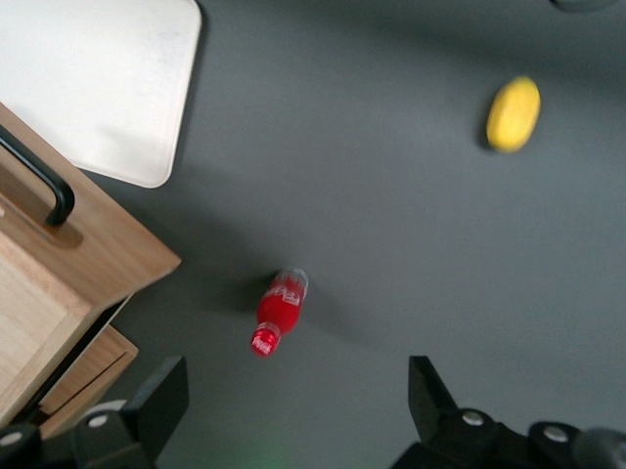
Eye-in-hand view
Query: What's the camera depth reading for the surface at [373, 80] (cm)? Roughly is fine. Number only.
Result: 51
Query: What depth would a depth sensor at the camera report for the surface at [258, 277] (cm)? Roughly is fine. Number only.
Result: 58
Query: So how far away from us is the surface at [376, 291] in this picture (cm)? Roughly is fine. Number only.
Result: 57
